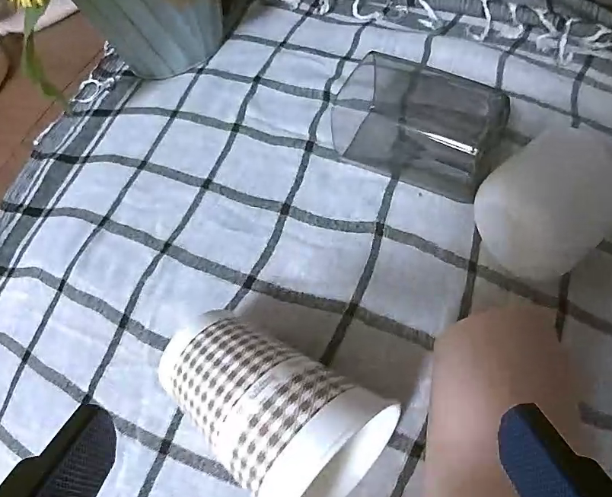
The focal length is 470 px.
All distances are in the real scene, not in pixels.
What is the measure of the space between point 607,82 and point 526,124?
3.98 inches

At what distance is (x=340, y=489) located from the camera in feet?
0.626

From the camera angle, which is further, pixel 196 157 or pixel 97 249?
pixel 196 157

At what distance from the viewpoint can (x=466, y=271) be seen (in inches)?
9.84

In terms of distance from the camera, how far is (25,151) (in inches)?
14.88

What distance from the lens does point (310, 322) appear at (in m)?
0.248

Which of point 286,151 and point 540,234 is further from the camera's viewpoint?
point 286,151

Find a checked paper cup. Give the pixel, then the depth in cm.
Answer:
(267, 413), 16.6 cm

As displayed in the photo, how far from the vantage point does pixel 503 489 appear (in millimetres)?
135

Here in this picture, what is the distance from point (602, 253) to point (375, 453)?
179 mm

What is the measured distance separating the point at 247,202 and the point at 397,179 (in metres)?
0.096

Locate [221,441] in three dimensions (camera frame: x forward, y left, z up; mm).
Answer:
(172, 33, -76)

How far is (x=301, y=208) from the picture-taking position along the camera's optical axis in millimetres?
288

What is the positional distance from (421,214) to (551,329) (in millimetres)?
115

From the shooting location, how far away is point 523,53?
329mm

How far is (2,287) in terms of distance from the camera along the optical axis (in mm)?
293

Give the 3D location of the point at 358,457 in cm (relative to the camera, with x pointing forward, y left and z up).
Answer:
(18.9, -2.3, -9.1)

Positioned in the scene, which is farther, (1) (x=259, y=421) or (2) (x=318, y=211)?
(2) (x=318, y=211)
